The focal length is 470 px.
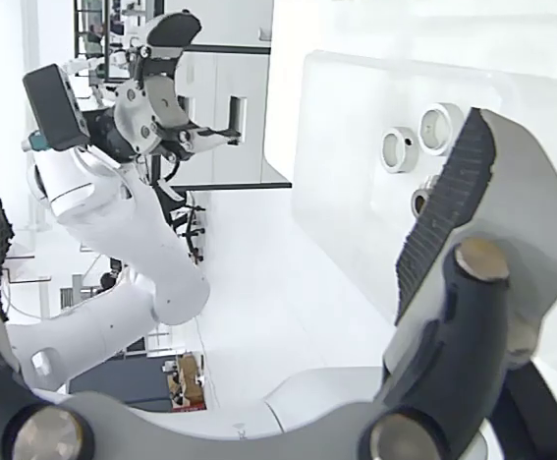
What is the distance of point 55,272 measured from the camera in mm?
6349

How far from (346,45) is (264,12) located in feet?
1.89

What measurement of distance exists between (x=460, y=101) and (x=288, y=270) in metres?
2.60

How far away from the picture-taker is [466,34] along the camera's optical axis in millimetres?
406

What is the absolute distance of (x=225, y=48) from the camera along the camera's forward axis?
110.1 centimetres

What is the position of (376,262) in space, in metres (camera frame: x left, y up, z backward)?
(-0.112, -0.040, -0.605)

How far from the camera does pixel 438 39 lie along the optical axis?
0.44 metres

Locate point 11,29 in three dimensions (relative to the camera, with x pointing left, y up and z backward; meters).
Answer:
(3.359, 2.403, -5.181)

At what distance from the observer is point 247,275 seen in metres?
3.74

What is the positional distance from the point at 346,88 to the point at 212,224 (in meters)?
3.96

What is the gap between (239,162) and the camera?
121.4 cm

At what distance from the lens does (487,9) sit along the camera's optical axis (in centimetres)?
37.8

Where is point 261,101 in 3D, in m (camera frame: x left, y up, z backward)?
(0.056, 0.323, -1.187)

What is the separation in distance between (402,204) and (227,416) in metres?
0.29

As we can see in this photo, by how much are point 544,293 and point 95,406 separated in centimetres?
7.4

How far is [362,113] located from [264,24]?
648mm

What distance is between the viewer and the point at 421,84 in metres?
0.47

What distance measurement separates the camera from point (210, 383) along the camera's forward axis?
475.5 centimetres
